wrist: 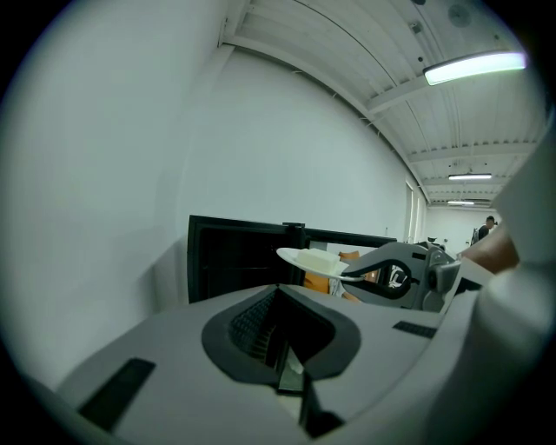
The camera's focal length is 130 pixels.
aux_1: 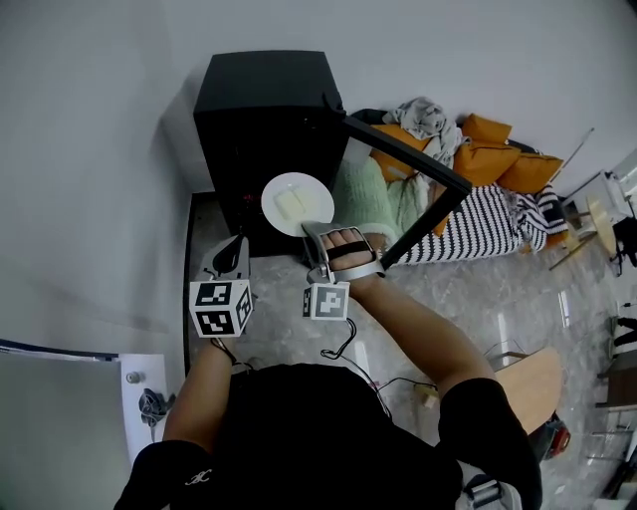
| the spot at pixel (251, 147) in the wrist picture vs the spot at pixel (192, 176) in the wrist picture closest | spot at pixel (192, 176) in the wrist picture |
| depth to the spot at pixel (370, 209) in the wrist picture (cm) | 152.1 |
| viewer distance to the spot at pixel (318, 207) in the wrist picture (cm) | 113.8 |
